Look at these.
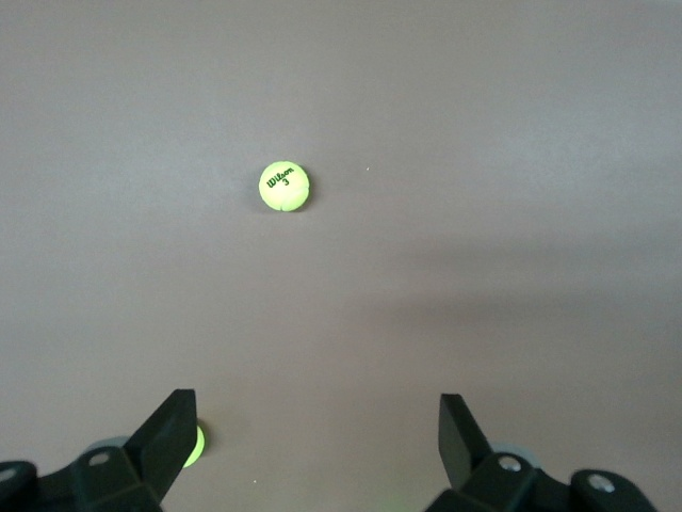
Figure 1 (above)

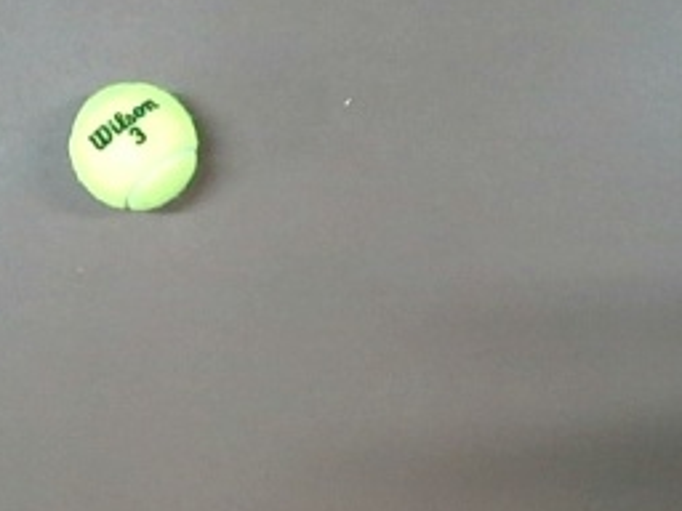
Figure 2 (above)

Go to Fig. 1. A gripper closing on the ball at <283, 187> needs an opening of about 6.9 centimeters.
